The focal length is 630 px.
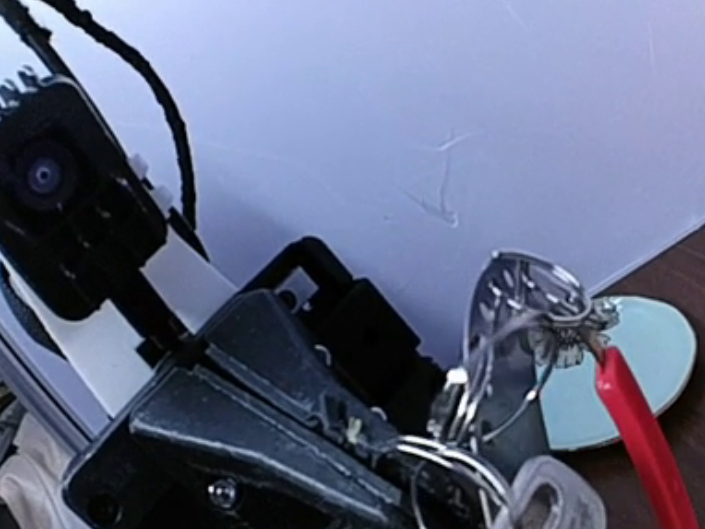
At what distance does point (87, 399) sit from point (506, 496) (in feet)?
2.272

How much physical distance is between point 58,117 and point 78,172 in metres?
0.013

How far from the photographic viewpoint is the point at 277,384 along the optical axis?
0.388ft

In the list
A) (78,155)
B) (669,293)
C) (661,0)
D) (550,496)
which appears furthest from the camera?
(661,0)

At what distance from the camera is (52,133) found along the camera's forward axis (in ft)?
0.408

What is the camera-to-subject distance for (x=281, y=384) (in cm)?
11.8

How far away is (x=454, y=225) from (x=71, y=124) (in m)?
0.582

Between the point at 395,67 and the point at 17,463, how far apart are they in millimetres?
634

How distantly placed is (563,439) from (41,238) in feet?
1.516

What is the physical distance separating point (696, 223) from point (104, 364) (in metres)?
0.756

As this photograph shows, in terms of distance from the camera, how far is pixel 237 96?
61.0 centimetres

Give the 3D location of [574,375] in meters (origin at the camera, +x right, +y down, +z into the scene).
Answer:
(0.204, 0.103, 0.547)

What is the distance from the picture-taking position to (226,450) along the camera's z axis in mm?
112

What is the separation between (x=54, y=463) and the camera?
2.223 ft

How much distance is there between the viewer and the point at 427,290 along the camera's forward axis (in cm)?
70.1

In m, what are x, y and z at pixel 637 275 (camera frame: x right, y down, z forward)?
(0.310, 0.011, 0.635)

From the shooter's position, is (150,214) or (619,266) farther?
(619,266)

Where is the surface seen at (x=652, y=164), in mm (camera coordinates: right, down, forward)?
(356, -123, 684)

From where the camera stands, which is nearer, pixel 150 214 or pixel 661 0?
pixel 150 214

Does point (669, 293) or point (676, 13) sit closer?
point (669, 293)

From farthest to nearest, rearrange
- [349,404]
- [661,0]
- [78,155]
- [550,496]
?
[661,0] > [78,155] > [349,404] > [550,496]

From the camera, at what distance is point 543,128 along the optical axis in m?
0.657

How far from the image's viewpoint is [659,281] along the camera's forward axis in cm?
60.3
